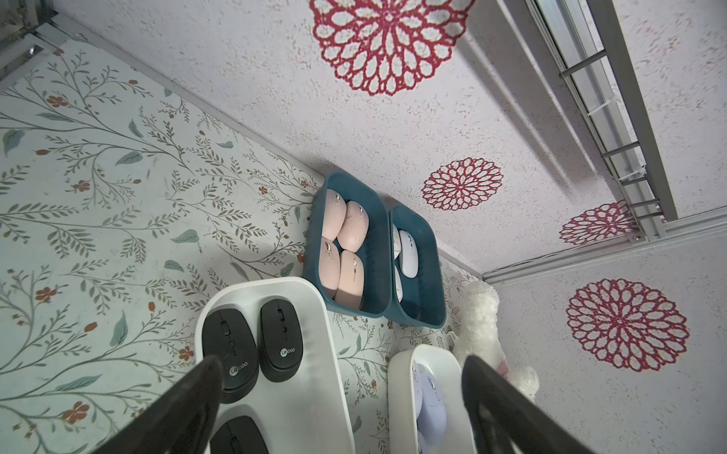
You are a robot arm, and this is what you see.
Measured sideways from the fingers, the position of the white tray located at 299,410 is 6 centimeters to the left.
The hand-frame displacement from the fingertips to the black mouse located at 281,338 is 8 centimeters to the left, 19 centimeters down and 17 centimeters forward.
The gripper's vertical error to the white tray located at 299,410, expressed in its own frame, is 27 centimeters down.
